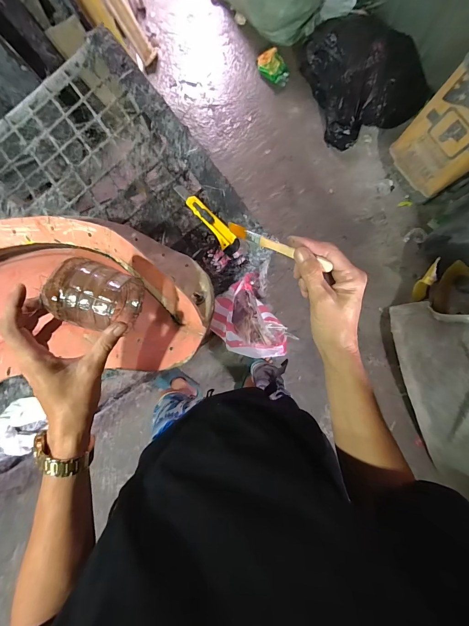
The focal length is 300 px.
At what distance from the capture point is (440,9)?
1197mm

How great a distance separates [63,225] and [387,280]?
1335 mm

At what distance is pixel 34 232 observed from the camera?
1.613 ft

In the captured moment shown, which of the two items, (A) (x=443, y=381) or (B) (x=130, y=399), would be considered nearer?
(A) (x=443, y=381)

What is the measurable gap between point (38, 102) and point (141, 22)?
1368mm

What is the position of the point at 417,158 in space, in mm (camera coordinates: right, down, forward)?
(764, -644, 1242)

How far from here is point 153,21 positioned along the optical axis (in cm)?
157.2

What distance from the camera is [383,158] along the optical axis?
4.724 feet

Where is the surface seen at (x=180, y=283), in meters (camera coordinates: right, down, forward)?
(-0.080, -0.043, 0.441)

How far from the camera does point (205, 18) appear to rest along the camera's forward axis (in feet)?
5.134

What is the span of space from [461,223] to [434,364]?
561 mm

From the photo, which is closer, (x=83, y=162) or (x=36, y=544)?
(x=36, y=544)

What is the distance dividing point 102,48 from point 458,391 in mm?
1470

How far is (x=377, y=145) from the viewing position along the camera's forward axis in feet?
4.760

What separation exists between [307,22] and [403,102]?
0.637 meters

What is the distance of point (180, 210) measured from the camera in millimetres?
637

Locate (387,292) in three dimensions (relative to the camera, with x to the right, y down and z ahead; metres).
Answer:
(0.717, -0.097, 1.393)

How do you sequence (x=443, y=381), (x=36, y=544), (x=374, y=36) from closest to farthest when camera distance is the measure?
(x=36, y=544) → (x=443, y=381) → (x=374, y=36)

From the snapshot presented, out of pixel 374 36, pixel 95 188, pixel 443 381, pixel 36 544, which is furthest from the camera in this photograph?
pixel 374 36

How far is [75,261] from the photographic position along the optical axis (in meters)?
0.326

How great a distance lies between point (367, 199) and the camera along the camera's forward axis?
144.8 centimetres

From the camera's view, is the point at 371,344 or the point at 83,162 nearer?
the point at 83,162

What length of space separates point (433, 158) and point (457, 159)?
4.24 inches
